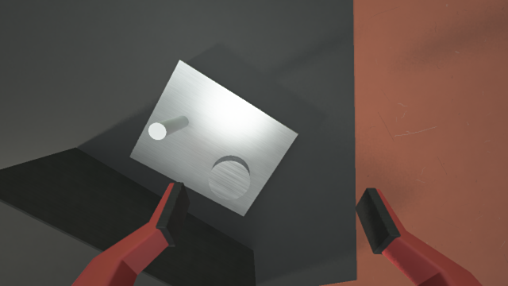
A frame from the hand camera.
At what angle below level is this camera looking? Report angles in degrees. ~77 deg
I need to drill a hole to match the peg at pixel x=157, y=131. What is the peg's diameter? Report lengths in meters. ~0.012 metres
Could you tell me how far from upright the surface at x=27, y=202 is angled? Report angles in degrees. ~0 deg
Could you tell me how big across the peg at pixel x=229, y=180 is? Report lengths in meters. ~0.041 metres
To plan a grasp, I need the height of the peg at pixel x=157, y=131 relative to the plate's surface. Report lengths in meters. ~0.060 metres
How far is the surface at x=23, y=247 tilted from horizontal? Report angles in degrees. ~0 deg
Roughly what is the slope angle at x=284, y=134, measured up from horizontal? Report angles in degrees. ~0 deg
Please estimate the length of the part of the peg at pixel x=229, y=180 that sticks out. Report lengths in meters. ~0.019 metres
